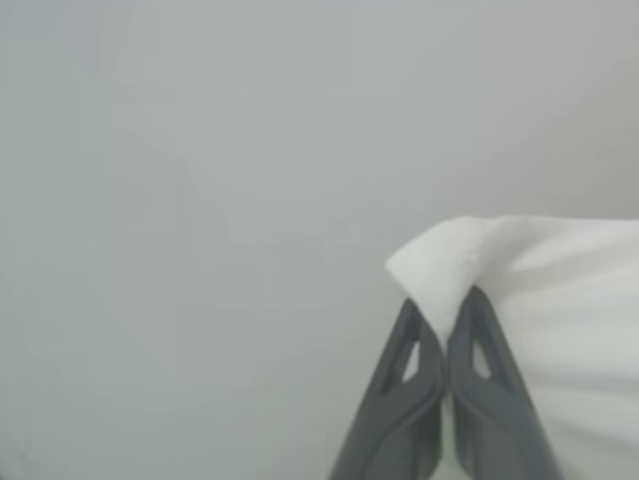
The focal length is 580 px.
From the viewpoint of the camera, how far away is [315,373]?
1.741ft

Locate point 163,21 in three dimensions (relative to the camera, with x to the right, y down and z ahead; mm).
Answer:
(-97, -141, 413)

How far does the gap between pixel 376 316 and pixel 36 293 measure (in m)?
0.282

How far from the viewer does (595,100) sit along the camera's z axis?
1.187 feet

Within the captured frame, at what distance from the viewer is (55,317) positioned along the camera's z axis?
21.82 inches

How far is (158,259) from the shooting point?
1.661 feet

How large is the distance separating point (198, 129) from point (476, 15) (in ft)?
0.686

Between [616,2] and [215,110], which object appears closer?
[616,2]

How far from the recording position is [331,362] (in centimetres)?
52.0

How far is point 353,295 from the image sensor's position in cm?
48.2

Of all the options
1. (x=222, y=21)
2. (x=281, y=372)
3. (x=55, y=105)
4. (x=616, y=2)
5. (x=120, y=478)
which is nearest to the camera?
(x=616, y=2)

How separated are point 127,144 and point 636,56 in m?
0.360

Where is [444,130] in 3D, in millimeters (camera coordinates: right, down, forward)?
(86, -77, 399)

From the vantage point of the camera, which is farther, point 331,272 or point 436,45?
point 331,272

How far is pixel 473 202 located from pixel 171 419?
0.364 metres

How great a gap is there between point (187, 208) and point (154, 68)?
10.3cm

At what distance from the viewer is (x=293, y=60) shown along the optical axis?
1.325 ft

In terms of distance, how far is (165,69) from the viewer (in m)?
0.429

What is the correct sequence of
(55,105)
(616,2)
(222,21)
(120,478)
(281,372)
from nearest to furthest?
(616,2) → (222,21) → (55,105) → (281,372) → (120,478)

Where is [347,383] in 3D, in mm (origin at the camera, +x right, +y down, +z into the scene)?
(25, 129, 527)

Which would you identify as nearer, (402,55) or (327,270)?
(402,55)

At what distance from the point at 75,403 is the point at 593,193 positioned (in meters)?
0.503

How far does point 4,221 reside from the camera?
51.7 cm
